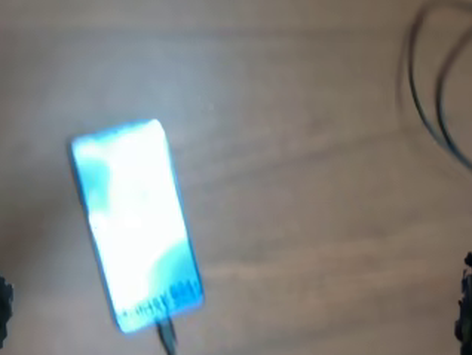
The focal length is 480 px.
Tell me if the phone is wider than 4cm.
(A) Yes
(B) No
A
The phone: how long?
(A) 10.2cm
(B) 16.1cm
B
